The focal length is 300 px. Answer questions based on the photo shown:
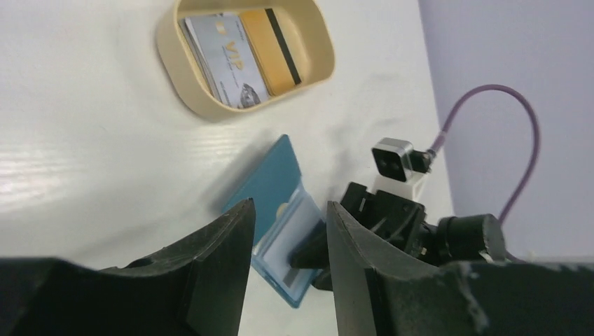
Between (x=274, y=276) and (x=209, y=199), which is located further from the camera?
(x=274, y=276)

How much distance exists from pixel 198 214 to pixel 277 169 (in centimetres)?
8.5

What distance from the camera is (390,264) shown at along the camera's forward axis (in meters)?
0.073

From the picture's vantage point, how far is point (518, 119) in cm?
61.8

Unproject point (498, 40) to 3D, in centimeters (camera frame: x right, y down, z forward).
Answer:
(40.6, -26.9, 61.9)

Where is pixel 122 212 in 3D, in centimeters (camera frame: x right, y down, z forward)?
(-12.8, 2.9, 21.5)

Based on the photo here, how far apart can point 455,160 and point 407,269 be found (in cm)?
73.1

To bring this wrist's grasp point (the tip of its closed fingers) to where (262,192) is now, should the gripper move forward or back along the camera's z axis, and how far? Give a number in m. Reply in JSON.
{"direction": "forward", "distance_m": 0.135}

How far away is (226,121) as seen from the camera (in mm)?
286

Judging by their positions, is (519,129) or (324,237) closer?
(324,237)

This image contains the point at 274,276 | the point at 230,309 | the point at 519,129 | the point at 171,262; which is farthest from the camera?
the point at 519,129

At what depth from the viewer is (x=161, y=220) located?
23.4 centimetres

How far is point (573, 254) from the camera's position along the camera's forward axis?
0.597m

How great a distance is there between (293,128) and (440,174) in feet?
1.517

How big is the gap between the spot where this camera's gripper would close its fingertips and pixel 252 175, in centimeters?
13.3

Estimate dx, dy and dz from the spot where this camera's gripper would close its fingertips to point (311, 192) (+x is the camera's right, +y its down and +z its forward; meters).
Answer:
(0.017, 0.009, 0.212)

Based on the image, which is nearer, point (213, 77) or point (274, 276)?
point (213, 77)

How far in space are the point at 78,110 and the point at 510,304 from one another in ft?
0.814

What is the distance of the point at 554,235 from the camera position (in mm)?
612

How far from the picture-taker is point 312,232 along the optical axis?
0.351m

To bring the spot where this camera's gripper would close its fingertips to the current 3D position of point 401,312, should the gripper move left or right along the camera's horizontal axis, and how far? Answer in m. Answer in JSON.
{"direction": "right", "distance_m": 0.020}

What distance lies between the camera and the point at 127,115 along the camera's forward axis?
0.224 meters

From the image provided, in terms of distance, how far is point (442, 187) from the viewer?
0.679m

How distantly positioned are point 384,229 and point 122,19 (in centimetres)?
28.4

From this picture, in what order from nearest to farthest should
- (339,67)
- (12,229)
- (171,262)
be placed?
(171,262), (12,229), (339,67)

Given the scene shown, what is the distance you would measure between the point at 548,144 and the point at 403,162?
476mm

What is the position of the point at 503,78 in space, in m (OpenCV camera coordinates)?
(0.420, -0.194, 0.623)
